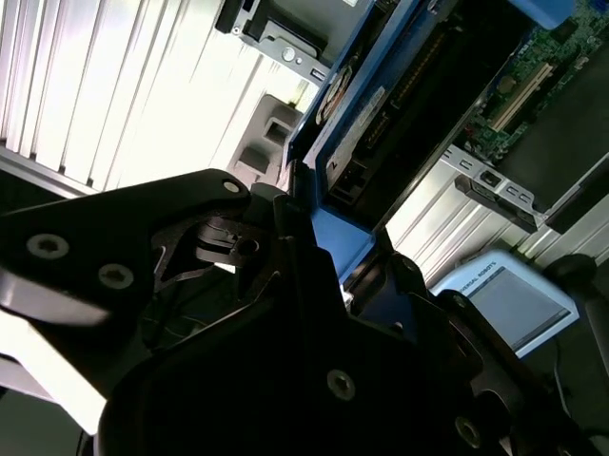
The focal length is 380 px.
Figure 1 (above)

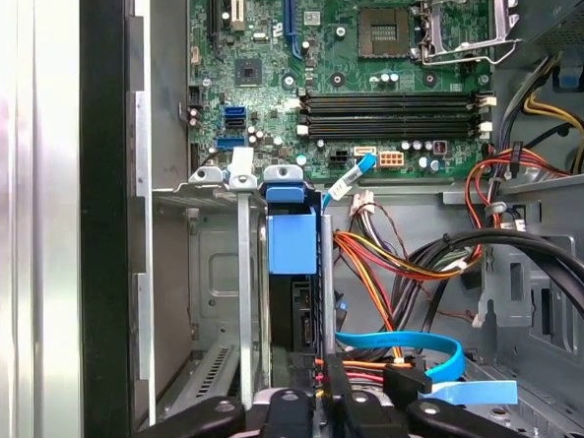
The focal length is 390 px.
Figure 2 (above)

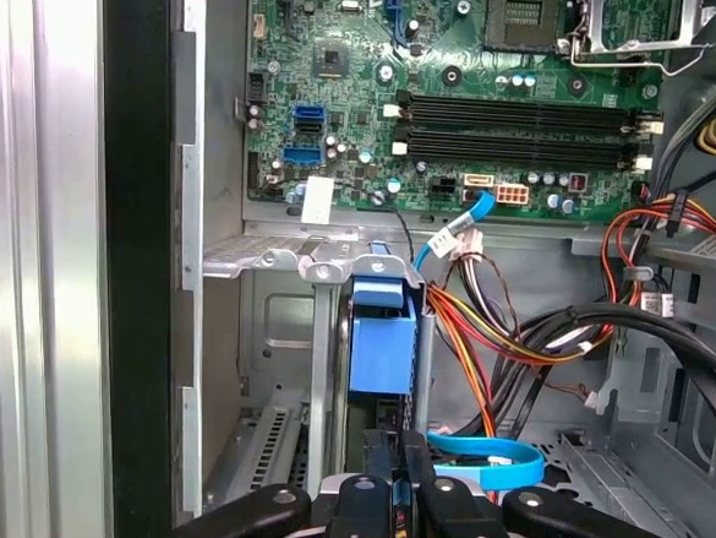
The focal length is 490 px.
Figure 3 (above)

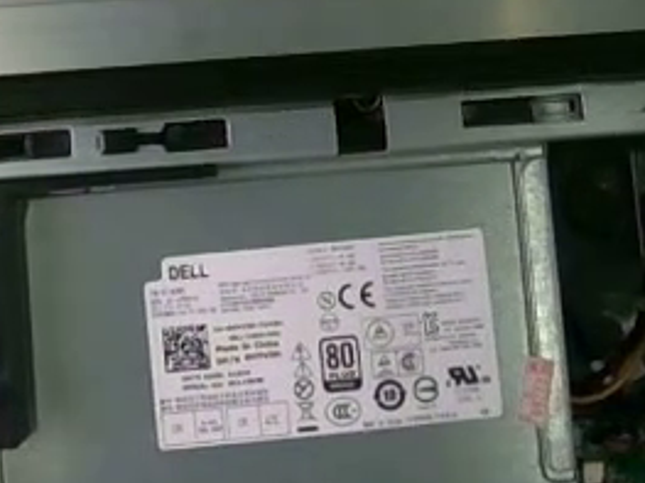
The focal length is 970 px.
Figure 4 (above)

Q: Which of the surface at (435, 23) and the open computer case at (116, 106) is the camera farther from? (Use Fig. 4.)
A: surface at (435, 23)
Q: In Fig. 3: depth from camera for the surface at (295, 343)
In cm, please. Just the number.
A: 32.4
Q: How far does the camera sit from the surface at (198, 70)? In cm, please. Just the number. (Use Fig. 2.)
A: 31.2
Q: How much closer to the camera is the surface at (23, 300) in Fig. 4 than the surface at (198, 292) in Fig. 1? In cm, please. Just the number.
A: 140.1
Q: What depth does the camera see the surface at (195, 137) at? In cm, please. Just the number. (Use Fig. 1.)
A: 49.7
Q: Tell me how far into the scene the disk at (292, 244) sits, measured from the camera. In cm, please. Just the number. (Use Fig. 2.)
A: 17.2
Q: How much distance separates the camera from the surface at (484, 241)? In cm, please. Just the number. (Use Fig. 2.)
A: 25.7
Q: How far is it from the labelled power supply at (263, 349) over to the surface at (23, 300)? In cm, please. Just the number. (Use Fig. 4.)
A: 5.4
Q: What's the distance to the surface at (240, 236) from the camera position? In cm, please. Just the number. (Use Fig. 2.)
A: 17.5
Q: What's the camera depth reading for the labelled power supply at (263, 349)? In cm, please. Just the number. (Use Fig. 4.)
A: 21.7
